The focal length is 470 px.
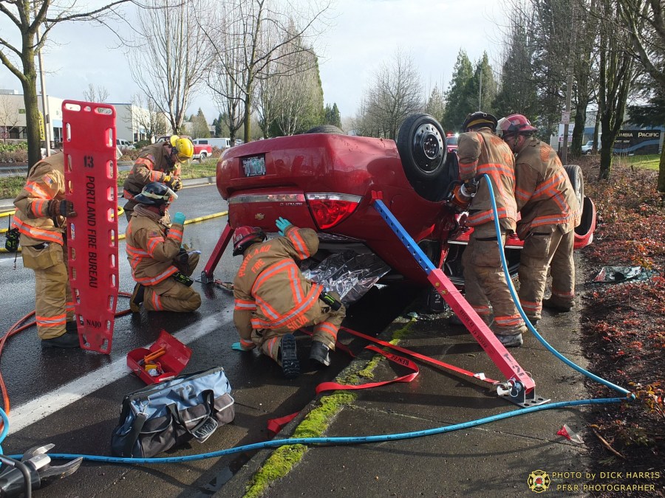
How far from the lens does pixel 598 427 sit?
2.34m

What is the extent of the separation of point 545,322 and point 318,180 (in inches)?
93.3

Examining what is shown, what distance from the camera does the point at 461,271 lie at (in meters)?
4.57

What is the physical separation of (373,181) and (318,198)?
0.44m

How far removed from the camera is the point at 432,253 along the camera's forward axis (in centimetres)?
432

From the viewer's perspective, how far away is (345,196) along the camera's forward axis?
3.35m

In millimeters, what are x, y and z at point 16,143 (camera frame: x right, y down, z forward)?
(-23378, -7820, 34875)

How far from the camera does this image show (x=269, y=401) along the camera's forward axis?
2953mm

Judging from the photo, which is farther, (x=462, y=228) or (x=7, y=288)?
(x=7, y=288)

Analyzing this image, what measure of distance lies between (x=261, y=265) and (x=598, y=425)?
2.23 meters

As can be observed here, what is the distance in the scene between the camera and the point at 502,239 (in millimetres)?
3697

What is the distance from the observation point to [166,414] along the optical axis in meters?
2.40

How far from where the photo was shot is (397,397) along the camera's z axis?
9.11 ft

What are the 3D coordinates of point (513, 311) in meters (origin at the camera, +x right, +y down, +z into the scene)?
(1.37, 0.48, 3.57)

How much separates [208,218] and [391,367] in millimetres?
7875

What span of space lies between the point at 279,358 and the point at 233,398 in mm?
646

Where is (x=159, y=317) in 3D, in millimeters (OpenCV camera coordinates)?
(-1660, 661, 4535)

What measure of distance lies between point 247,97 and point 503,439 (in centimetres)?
1517

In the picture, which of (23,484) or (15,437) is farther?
(15,437)

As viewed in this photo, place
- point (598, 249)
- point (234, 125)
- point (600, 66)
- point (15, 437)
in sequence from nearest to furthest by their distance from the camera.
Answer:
1. point (15, 437)
2. point (598, 249)
3. point (600, 66)
4. point (234, 125)

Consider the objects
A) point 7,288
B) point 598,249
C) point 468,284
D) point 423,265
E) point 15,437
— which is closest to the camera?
point 15,437

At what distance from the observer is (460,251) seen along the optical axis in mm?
4656

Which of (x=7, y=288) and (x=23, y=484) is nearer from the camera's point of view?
(x=23, y=484)
